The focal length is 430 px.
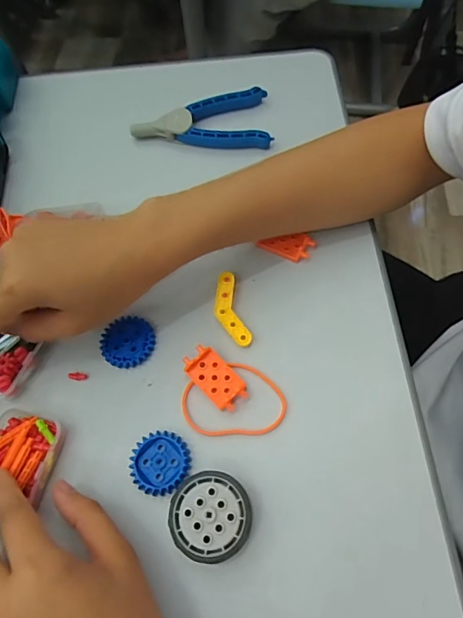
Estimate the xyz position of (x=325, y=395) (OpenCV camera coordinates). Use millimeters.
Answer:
(65, 59, 296)

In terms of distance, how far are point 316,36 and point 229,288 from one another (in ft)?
4.563

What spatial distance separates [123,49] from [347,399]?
5.089 feet

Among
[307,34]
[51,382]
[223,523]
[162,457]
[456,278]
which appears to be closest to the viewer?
[223,523]

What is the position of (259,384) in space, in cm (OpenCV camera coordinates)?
(2.0, 5.3, 30.4)

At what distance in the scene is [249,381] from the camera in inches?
11.99

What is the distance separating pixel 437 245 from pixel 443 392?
78.1 centimetres

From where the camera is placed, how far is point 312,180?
302 millimetres

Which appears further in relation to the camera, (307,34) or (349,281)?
(307,34)

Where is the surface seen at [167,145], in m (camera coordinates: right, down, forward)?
(-0.061, -0.155, 0.406)

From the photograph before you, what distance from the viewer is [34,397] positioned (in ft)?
1.017

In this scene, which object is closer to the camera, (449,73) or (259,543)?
(259,543)

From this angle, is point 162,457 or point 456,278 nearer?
point 162,457

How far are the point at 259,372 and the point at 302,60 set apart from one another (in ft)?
1.134

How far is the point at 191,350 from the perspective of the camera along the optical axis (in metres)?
0.316

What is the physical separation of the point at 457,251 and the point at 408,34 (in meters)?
0.776

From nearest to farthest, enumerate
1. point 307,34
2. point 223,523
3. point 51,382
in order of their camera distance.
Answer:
point 223,523 → point 51,382 → point 307,34

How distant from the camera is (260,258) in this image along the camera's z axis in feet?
1.144

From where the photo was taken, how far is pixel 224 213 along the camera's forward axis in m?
0.285

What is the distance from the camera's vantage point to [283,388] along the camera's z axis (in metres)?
0.302

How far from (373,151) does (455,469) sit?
24.4 centimetres

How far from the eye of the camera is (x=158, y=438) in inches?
11.33

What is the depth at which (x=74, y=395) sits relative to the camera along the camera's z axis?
309mm
